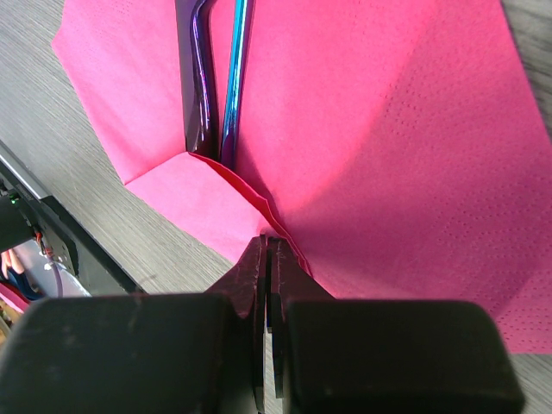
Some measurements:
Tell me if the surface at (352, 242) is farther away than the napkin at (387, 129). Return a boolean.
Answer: True
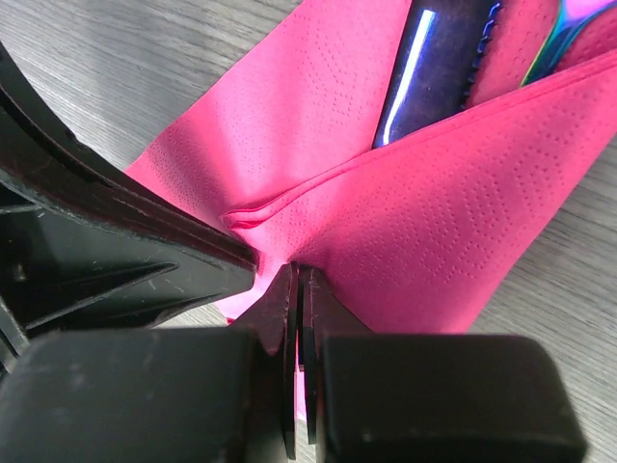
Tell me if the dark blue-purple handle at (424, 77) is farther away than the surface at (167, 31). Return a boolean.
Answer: False
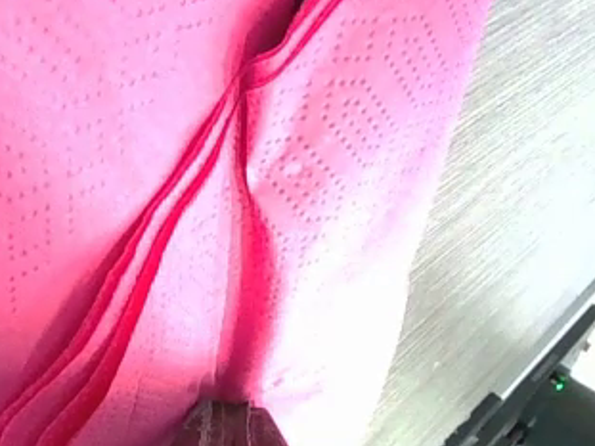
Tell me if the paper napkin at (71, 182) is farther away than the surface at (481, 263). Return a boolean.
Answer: False
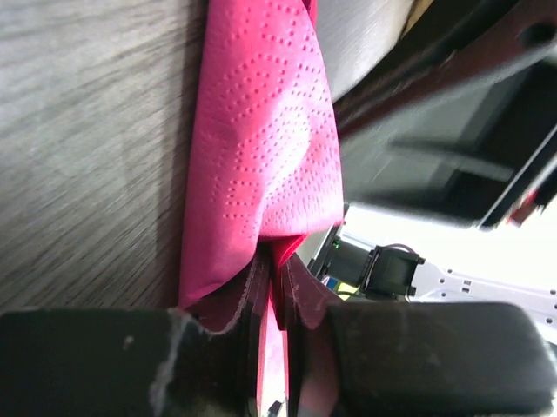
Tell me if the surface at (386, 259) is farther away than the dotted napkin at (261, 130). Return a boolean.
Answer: True
